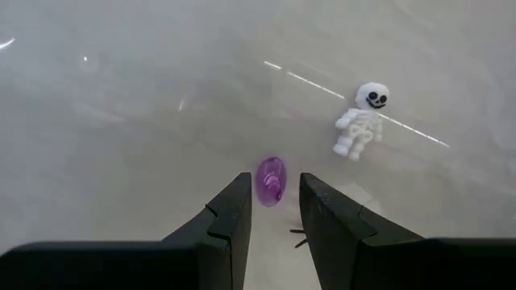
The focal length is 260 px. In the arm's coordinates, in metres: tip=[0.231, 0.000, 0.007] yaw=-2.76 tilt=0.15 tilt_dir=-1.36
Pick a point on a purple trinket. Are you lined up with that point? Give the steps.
Purple trinket: at (271, 179)
Where the gripper would land: (278, 177)
Error right in the image ≈ -0.004 m
Error up in the image ≈ -0.001 m
Image right, in the arm's axes = (cos(yaw), sin(yaw)) = (cos(-2.76), sin(-2.76)) = (-0.928, -0.372)
Image up, in the arm's axes = (-sin(yaw), cos(yaw)) = (0.372, -0.928)
Move = error right * image right + error up * image up = -0.004 * (-0.928, -0.372) + (-0.001) * (0.372, -0.928) = (0.003, 0.002) m
Goal = tip + move = (0.231, 0.000) + (0.003, 0.002) = (0.234, 0.002) m
Length of the move = sqrt(0.003^2 + 0.002^2) = 0.004 m
Lined up (within 0.02 m)? 0.004 < 0.02, so yes
